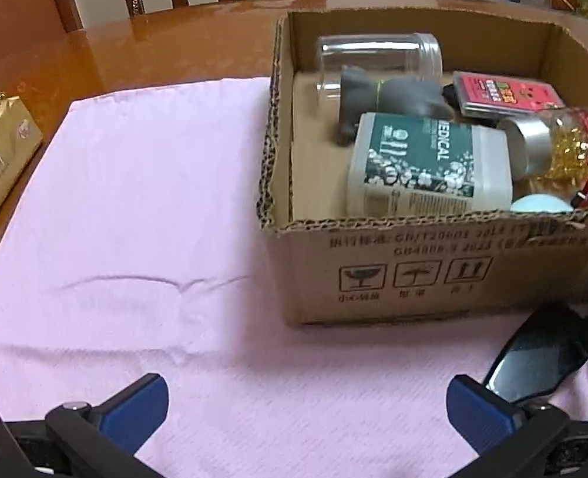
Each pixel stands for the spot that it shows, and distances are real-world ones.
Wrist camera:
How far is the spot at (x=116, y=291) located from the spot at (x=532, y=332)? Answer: 23cm
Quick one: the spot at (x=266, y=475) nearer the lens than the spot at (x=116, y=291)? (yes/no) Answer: Yes
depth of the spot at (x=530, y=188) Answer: 25cm
